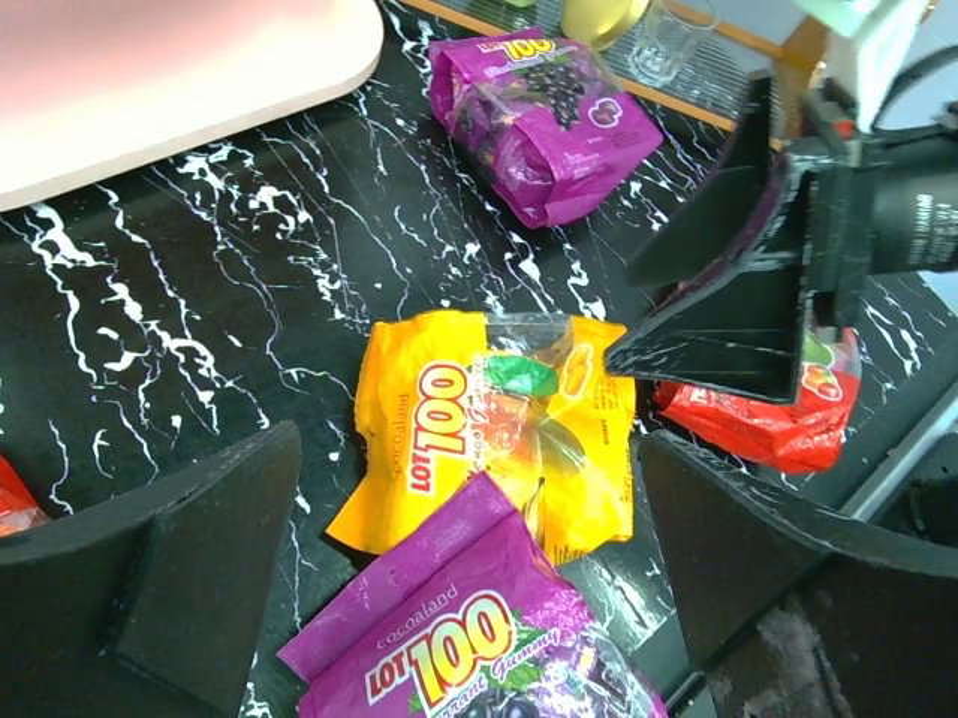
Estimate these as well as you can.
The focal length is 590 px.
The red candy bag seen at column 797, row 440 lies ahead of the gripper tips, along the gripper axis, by 5.4in.
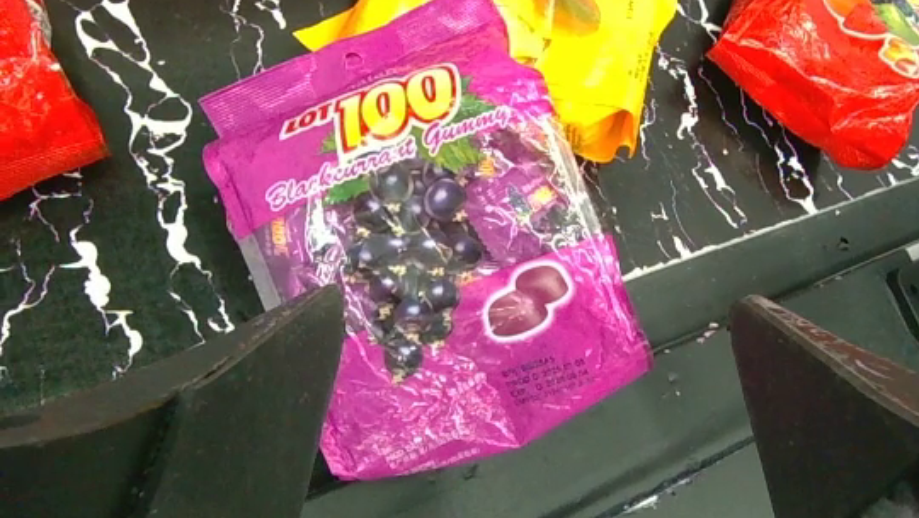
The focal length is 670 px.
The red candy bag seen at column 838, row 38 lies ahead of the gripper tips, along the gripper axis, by 10.4in.
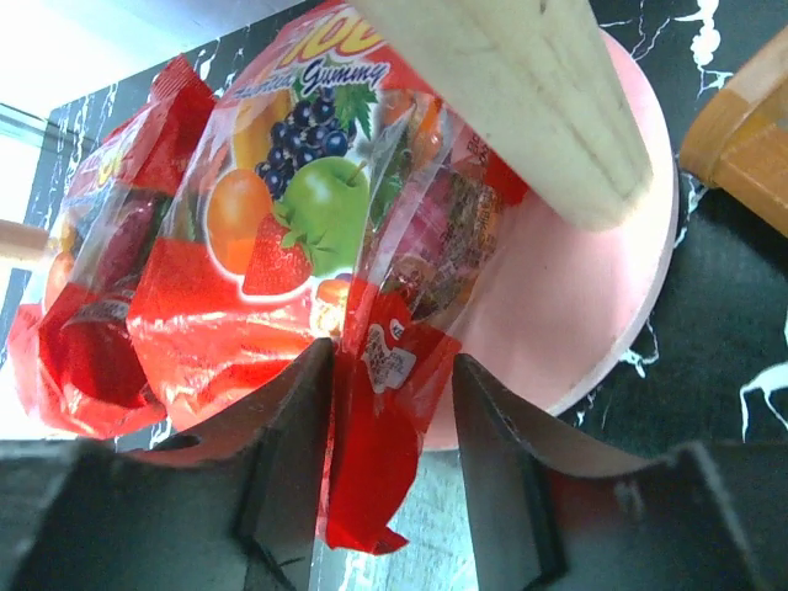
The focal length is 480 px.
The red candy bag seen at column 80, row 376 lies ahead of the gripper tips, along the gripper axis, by 0.8in.
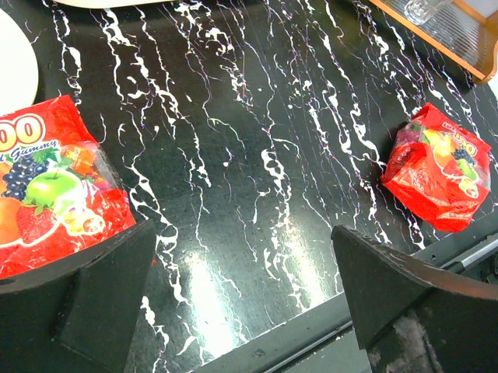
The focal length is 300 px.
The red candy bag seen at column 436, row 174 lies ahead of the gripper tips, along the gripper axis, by 8.0in.
